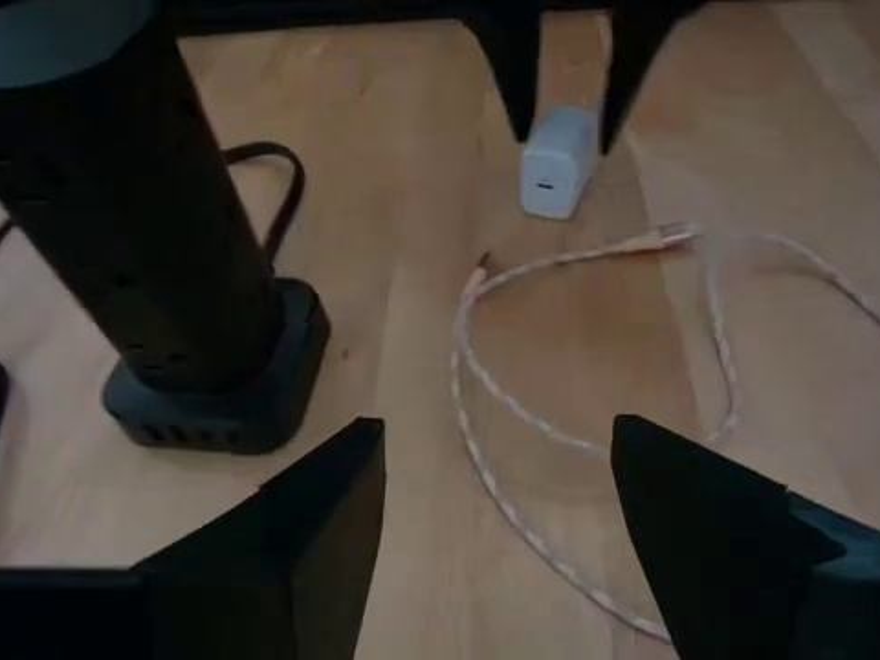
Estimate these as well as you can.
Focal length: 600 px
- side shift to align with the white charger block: Right: 4.8 cm.
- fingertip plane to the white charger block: 21.0 cm.
